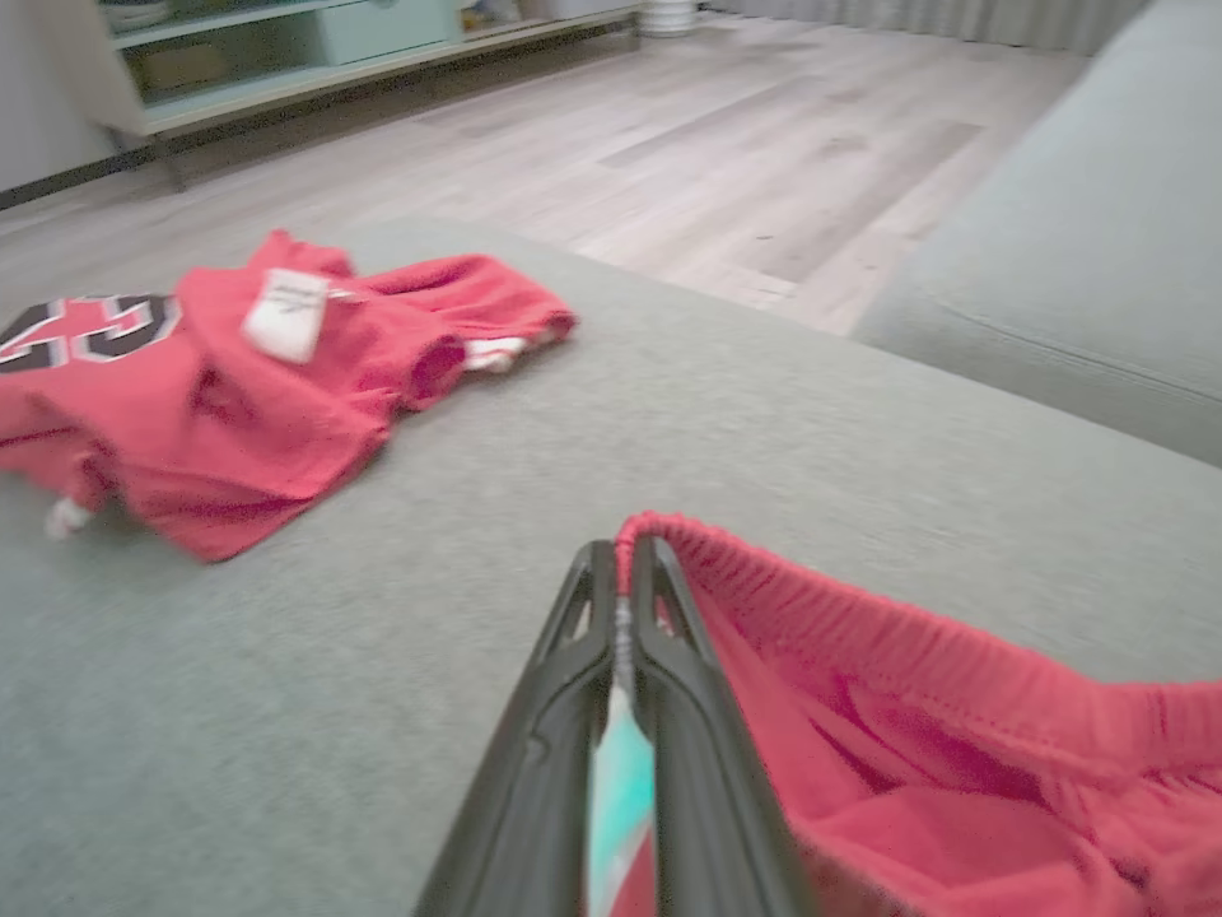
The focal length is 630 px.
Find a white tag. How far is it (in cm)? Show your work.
Location: (288, 313)
Endpoints: (254, 306), (321, 324)
Size in the image = √((321 - 254)² + (324 - 306)²) = 69 px
True size ≈ 2.7 cm
Depth = focal length · true size / size in the image = 630 · 2.7 / 69 = 24.7 cm
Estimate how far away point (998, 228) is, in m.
0.45
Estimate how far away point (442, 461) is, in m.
0.24
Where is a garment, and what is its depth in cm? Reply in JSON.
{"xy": [124, 399], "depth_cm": 20.2}
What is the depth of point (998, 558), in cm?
20.0
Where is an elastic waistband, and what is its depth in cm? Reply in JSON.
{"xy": [1114, 730], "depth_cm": 13.9}
